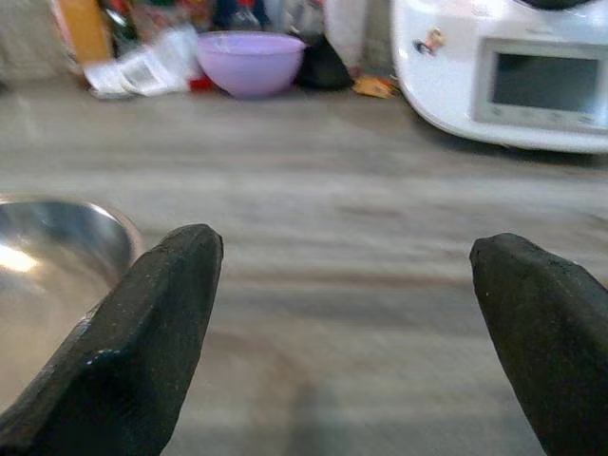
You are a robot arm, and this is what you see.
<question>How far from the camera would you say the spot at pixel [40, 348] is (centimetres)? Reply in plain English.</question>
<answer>The spot at pixel [40, 348] lies at roughly 16.5 centimetres from the camera.</answer>
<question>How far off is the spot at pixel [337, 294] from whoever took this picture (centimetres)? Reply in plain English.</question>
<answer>The spot at pixel [337, 294] sits 20.9 centimetres from the camera.</answer>
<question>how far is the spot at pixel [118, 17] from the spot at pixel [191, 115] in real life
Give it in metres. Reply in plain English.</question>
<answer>The actual distance between the spot at pixel [191, 115] and the spot at pixel [118, 17] is close to 0.217 metres.</answer>
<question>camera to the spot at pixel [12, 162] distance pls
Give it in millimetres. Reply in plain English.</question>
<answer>The distance from the camera to the spot at pixel [12, 162] is 326 millimetres.</answer>
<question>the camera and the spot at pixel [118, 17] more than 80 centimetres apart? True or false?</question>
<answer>False</answer>
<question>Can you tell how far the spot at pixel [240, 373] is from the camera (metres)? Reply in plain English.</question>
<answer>The distance from the camera to the spot at pixel [240, 373] is 0.166 metres.</answer>
